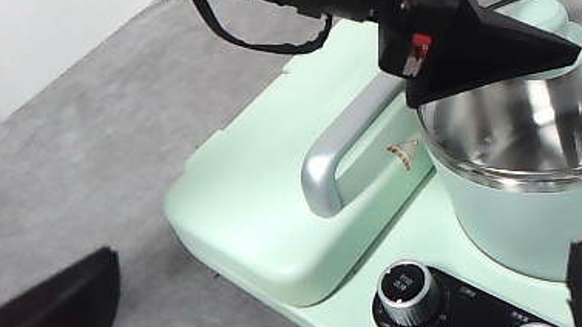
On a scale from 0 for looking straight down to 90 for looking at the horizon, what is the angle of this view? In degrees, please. 50 degrees
